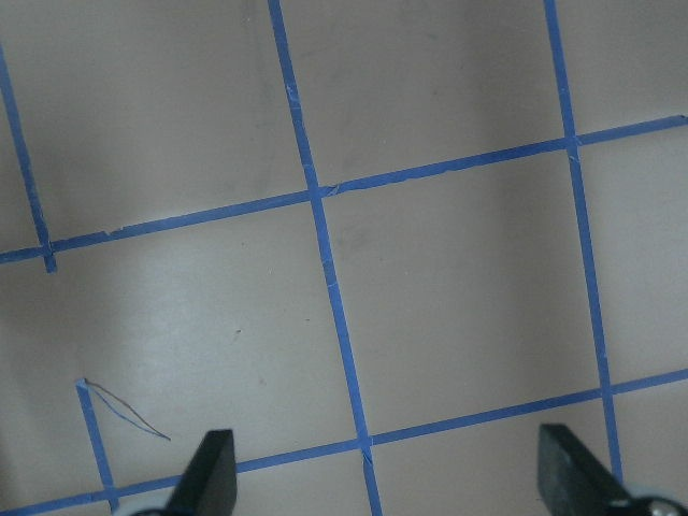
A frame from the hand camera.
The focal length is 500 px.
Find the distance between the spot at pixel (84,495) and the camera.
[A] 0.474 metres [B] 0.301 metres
A
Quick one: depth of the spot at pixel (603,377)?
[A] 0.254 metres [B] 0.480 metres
B
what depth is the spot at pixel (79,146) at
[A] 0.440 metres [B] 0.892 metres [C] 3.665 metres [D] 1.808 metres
A
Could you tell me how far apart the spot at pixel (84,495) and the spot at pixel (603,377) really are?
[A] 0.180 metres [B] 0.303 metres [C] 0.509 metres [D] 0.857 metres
C
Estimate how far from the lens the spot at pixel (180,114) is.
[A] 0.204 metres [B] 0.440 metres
B
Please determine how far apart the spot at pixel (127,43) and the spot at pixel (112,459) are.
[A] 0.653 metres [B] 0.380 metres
B
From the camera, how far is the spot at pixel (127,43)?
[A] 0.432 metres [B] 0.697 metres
A
